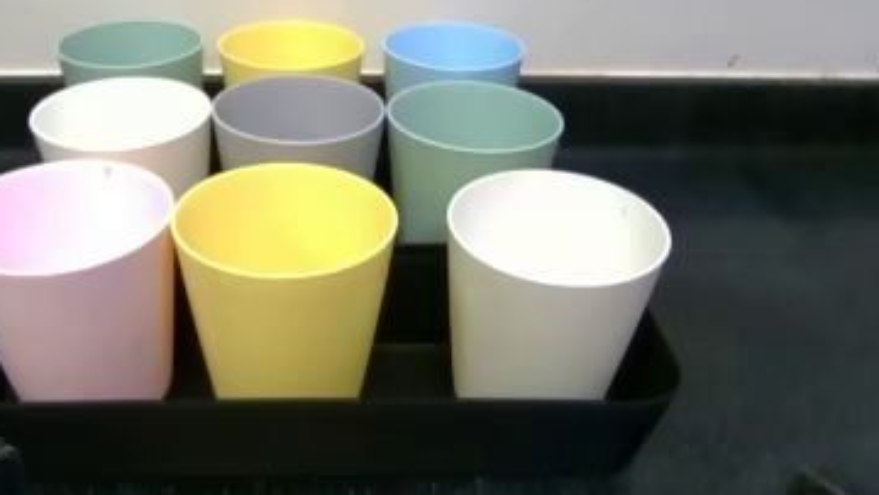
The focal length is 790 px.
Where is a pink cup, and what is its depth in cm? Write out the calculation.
Location: (52, 235)
Edge pixels: (56, 164), (56, 398)
Size in the image = 398 - 164 = 234 px
Real size ~ 8.6 cm
Depth = focal length * real size / size in the image = 790 * 8.6 / 234 = 29.0 cm
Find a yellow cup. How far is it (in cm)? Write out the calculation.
Location: (282, 225)
Edge pixels: (284, 164), (284, 396)
Size in the image = 396 - 164 = 232 px
Real size ~ 8.5 cm
Depth = focal length * real size / size in the image = 790 * 8.5 / 232 = 28.9 cm
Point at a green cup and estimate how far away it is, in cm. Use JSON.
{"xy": [470, 128], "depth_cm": 36.8}
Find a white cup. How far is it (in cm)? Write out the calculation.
Location: (557, 237)
Edge pixels: (559, 171), (559, 398)
Size in the image = 398 - 171 = 227 px
Real size ~ 8.6 cm
Depth = focal length * real size / size in the image = 790 * 8.6 / 227 = 29.9 cm
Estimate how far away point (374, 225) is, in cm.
28.0
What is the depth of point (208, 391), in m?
0.307
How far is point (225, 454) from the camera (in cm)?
27.7
